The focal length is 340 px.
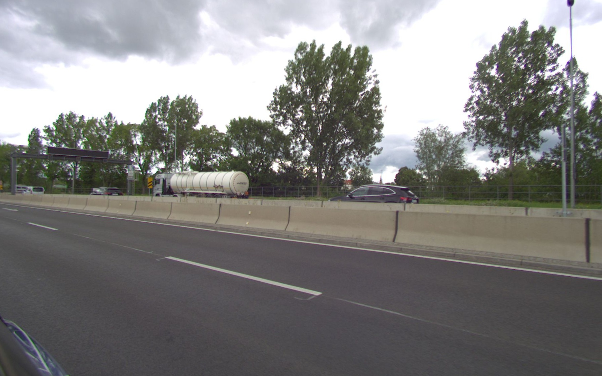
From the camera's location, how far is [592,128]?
1086 inches

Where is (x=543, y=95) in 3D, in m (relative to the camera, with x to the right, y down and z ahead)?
(18.56, -6.89, 25.53)

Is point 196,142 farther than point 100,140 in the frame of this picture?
No

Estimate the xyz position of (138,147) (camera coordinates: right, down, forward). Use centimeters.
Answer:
(-3096, -746, 6373)

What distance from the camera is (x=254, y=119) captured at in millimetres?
48408

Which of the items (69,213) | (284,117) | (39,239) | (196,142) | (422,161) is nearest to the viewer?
(39,239)

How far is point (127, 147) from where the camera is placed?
211ft

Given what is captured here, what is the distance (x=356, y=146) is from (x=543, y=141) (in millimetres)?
16371

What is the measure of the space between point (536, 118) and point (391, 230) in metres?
25.9

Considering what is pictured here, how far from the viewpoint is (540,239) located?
626 cm

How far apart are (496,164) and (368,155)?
522 inches

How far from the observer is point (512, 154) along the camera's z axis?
28392 millimetres

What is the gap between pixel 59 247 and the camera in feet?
27.4

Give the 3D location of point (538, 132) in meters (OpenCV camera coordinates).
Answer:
(18.70, -4.28, 26.37)

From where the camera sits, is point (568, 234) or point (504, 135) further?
point (504, 135)

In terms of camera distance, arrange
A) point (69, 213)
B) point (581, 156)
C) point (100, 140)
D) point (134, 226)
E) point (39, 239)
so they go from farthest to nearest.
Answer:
point (100, 140), point (581, 156), point (69, 213), point (134, 226), point (39, 239)

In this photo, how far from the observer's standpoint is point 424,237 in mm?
7515

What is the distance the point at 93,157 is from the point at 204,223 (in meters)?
44.9

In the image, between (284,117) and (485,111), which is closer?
(485,111)

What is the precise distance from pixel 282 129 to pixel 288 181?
7.13 m

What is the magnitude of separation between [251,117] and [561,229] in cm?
4281

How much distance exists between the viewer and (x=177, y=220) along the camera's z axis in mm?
13759

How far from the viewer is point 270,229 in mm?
10245
